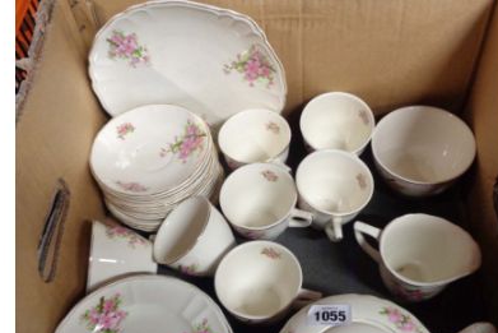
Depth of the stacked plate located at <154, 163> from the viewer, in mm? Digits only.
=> 835
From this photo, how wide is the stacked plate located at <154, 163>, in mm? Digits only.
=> 134
